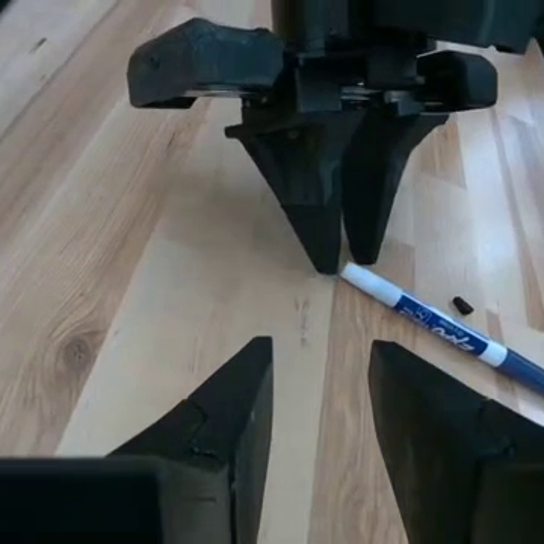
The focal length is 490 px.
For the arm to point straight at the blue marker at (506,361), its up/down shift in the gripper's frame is 6 cm down.
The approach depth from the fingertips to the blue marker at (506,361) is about 11 cm.
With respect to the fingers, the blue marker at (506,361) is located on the right.
